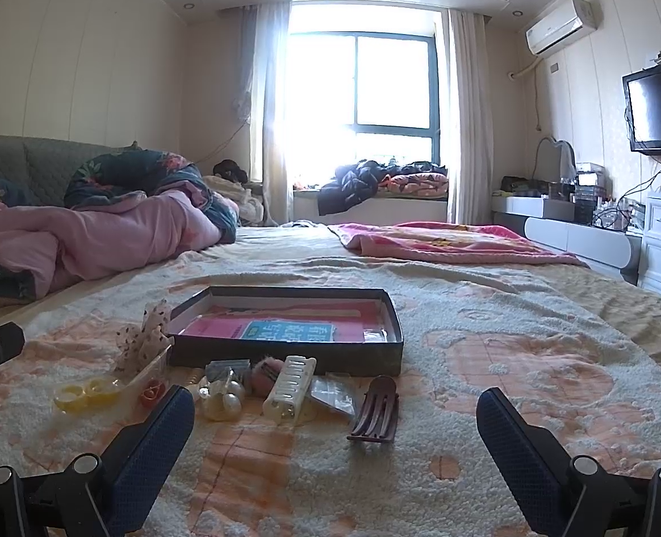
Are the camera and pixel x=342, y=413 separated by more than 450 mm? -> Nope
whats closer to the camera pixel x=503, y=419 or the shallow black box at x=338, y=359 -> Pixel x=503, y=419
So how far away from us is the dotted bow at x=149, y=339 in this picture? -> About 321 mm
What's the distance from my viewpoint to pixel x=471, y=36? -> About 2564 mm
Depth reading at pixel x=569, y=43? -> About 1861 mm
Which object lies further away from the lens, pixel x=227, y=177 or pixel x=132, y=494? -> Pixel x=227, y=177
